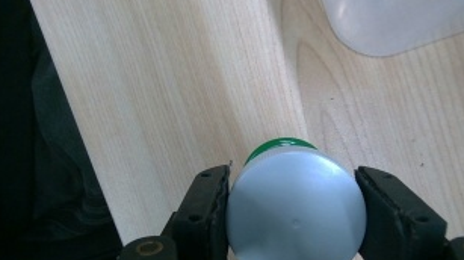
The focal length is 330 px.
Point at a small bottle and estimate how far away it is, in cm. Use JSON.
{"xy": [296, 212], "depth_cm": 8.7}
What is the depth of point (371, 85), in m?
0.18
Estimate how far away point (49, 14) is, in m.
0.18
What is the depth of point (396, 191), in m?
0.09
